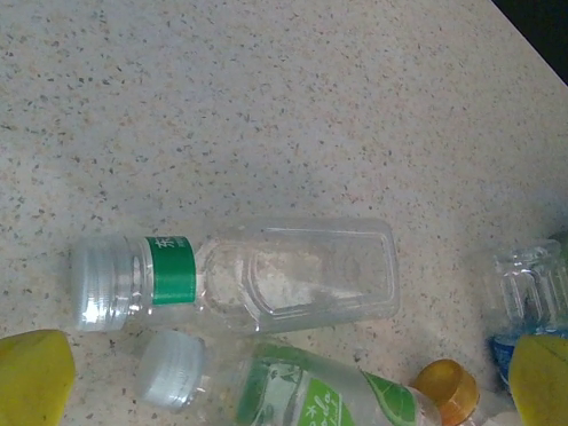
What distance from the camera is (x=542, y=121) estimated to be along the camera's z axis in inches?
19.37

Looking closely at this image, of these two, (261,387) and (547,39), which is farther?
(547,39)

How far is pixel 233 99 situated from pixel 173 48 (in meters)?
0.047

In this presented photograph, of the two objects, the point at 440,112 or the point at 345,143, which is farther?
the point at 440,112

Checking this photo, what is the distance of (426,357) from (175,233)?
207 millimetres

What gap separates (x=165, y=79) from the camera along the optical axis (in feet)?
0.847

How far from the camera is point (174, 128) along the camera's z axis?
0.256 metres

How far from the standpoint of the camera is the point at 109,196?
230 millimetres

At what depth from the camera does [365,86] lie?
348 millimetres

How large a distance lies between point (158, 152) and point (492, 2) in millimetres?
434

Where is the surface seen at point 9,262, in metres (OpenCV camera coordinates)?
(-0.124, 0.022, 0.202)

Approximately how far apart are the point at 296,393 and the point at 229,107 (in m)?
0.170

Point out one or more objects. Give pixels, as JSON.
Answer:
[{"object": "clear bottle", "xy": [261, 278]}]

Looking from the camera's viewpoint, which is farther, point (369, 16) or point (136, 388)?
point (369, 16)

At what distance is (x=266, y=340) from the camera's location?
0.721 ft

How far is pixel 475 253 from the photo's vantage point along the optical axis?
1.257 feet

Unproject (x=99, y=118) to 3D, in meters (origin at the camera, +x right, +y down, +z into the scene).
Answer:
(-0.098, -0.050, 0.234)

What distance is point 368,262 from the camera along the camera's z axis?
23.7 cm
